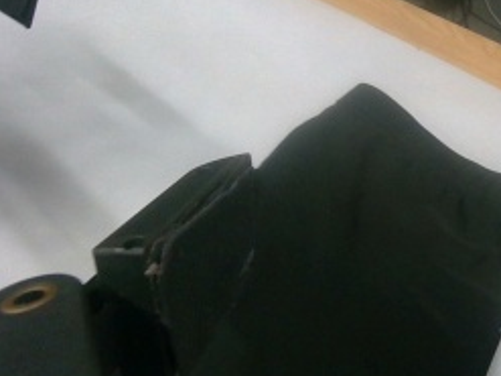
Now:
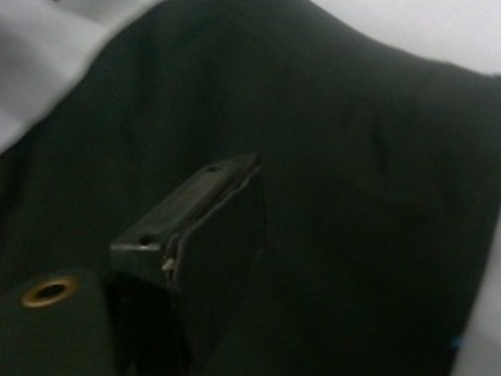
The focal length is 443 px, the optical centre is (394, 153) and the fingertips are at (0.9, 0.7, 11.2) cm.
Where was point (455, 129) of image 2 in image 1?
out of view
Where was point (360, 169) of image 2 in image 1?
[450, 227]
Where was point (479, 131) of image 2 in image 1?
out of view
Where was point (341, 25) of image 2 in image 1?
[439, 142]
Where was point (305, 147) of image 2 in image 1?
[417, 211]
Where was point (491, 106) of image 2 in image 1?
out of view
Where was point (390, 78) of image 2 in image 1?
[470, 177]
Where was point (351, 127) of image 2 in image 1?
[445, 202]
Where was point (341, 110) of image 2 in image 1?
[439, 192]
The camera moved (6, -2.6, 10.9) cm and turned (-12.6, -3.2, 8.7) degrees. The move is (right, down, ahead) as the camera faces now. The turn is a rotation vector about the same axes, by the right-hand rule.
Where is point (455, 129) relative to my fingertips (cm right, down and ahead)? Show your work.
In image 1: out of view, so can't triangulate
Depth ≈ 14.3 cm
Right of the camera = (x − centre x) × depth ÷ focal length = (455 − 394) × 14.3 ÷ 443 = 2.0 cm
Down from the camera = (y − centre y) × depth ÷ focal length = (129 − 153) × 14.3 ÷ 443 = -0.8 cm
From the fingertips = (right, down, depth) − fingertips = (2.0, -0.8, 14.3) − (0.9, 0.7, 11.2) = (1.1, -1.5, 3.1) cm
Between the fingers? no
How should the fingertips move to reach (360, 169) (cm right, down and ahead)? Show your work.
In image 1: (450, 227)
Lens distortion: small
With the camera's turn undone = (450, 227) rotated by (12.6, 3.2, -8.7) degrees = (478, 118)
Shift in x = 478 − 360 = 118 px
Pixels from centre = 478 − 394 = 84 px
Depth = (focal length × move right − pixels from centre × move ahead) ÷ shift = (443 × 6 − 84 × 10.9) ÷ 118 = (2658 − 915.6) ÷ 118 = 1742.4 ÷ 118 = 14.8 cm
Right of the camera = (x − centre x) × depth ÷ focal length = (360 − 394) × 14.8 ÷ 443 = -1.1 cm
Down from the camera = (y − centre y) × depth ÷ focal length = (169 − 153) × 14.8 ÷ 443 = 0.5 cm
From the fingertips = (right, down, depth) − fingertips = (-1.1, 0.5, 14.8) − (0.9, 0.7, 11.2) = (-2.0, -0.2, 3.6) cm
Between the fingers? no
